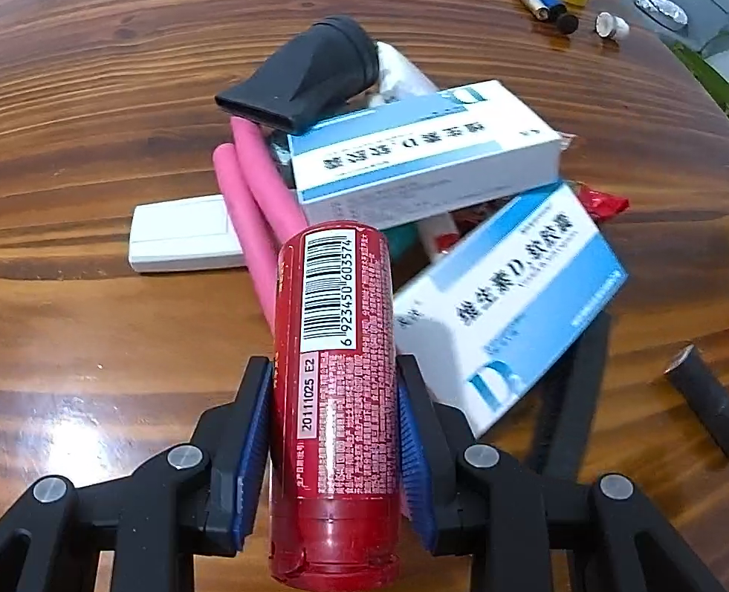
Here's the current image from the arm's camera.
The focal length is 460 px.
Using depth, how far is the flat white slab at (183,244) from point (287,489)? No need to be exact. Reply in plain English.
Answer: Close to 15 cm.
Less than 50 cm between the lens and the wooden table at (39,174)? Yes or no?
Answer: Yes
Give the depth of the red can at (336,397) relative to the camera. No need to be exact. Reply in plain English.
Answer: Around 10 cm.
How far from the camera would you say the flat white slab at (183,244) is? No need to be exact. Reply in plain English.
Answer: Estimated at 21 cm.
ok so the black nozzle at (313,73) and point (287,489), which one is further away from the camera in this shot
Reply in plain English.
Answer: Farther: the black nozzle at (313,73)
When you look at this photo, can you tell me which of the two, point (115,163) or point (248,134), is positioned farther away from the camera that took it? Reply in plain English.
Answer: Point (115,163) is further away.
